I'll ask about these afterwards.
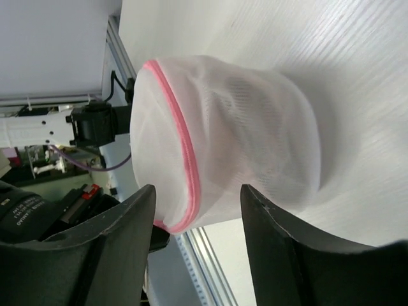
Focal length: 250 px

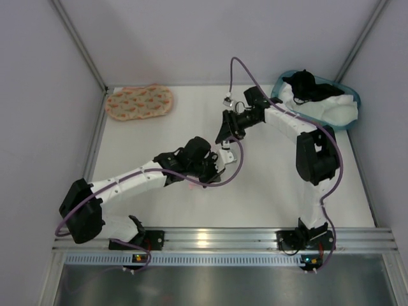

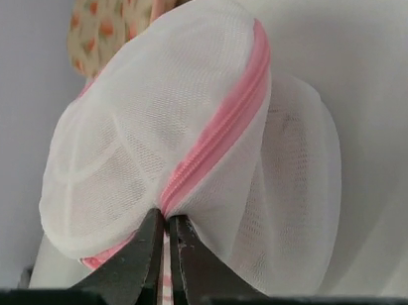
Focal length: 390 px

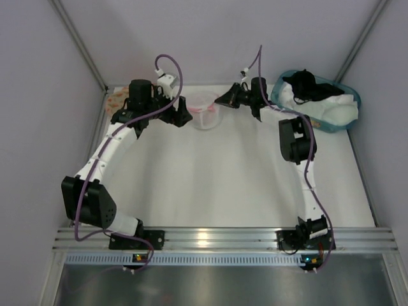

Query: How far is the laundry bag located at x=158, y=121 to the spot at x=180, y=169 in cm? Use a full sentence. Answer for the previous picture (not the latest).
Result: Going straight from the laundry bag located at x=158, y=121 to the spot at x=180, y=169 covers 2.6 cm.
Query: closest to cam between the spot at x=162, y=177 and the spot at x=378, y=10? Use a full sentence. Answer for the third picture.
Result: In the depth comparison of the spot at x=162, y=177 and the spot at x=378, y=10, the closer one is the spot at x=162, y=177.
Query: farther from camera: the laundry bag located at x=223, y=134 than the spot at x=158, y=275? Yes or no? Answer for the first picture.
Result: No
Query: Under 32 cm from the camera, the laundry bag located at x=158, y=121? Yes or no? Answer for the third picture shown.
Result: Yes
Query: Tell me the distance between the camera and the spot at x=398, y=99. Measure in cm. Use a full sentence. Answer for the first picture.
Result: The depth of the spot at x=398, y=99 is 16.5 cm.
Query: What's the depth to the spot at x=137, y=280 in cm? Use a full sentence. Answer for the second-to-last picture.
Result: The range from the camera to the spot at x=137, y=280 is 8.0 cm.
